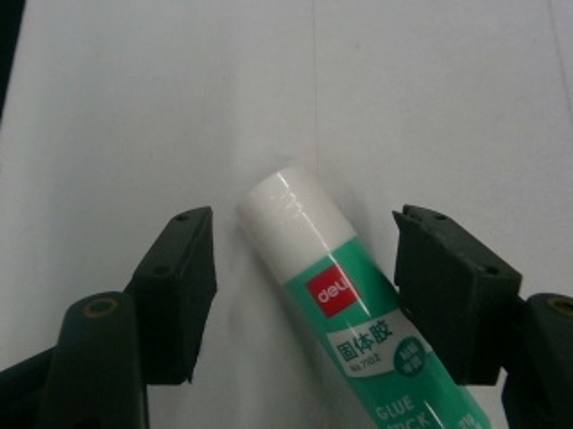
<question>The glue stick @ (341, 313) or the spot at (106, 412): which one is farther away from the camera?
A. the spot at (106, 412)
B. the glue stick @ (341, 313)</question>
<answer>B.</answer>
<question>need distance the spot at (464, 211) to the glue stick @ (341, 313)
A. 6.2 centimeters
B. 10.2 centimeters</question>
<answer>A.</answer>
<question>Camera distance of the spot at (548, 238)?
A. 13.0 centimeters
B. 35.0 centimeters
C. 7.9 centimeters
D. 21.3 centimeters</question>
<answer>A.</answer>
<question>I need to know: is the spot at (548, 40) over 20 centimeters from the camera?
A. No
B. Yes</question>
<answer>A.</answer>
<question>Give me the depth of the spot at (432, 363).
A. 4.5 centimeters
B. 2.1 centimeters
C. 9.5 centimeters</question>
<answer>C.</answer>
